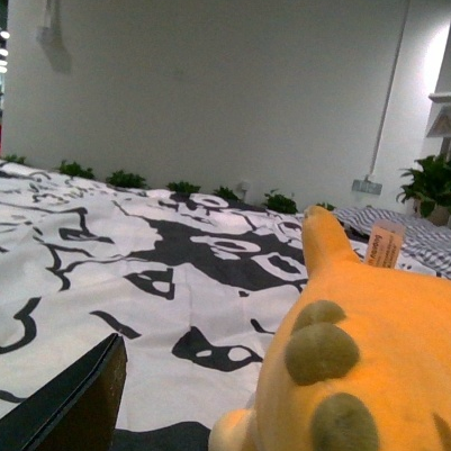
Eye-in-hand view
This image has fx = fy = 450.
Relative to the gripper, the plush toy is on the right.
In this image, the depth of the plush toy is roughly 4 in.
